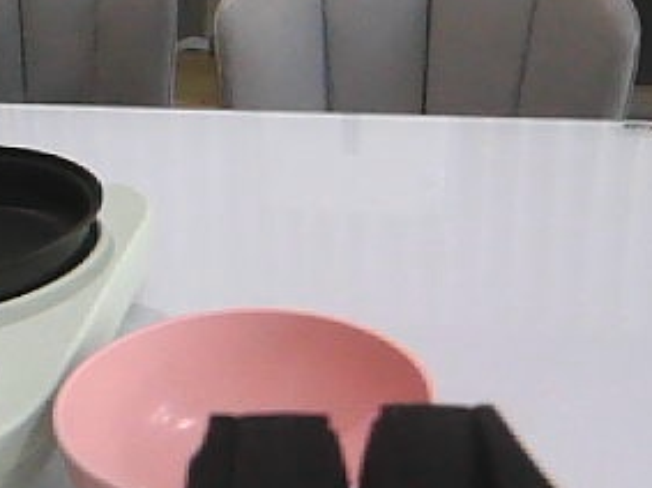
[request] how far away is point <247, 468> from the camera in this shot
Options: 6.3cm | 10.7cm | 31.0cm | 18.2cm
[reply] 10.7cm
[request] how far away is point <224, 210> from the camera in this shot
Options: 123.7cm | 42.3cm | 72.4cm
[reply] 72.4cm
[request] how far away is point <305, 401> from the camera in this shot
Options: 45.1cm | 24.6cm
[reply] 45.1cm
